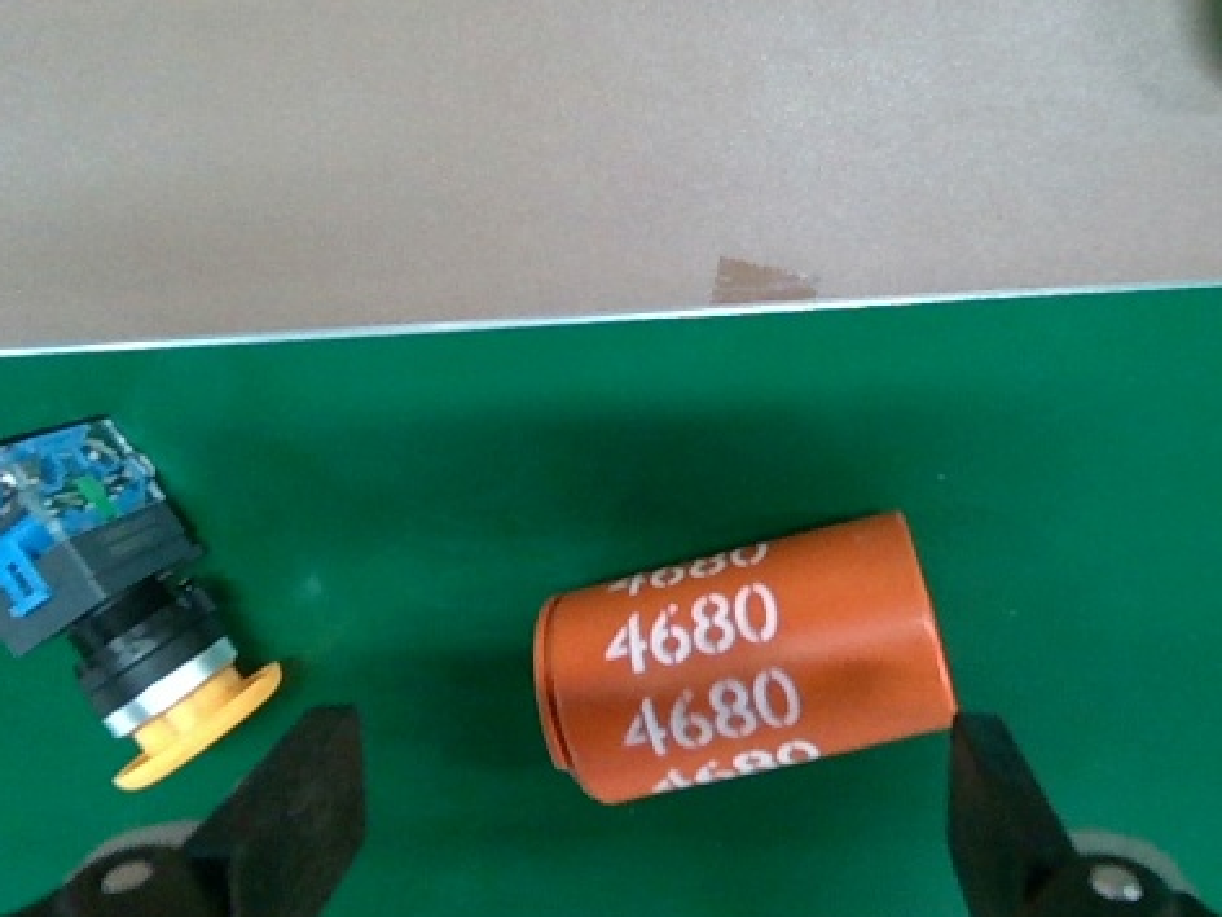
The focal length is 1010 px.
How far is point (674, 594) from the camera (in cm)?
20.5
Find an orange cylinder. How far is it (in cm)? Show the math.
Location: (736, 654)
Edge pixels: (540, 708), (934, 617)
Size in the image = √((934 − 540)² + (708 − 617)²) = 404 px
True size ≈ 7.9 cm
Depth = focal length × true size ÷ size in the image = 1010 × 7.9 ÷ 404 = 19.8 cm
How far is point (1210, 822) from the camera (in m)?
0.23
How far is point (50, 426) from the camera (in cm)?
22.6
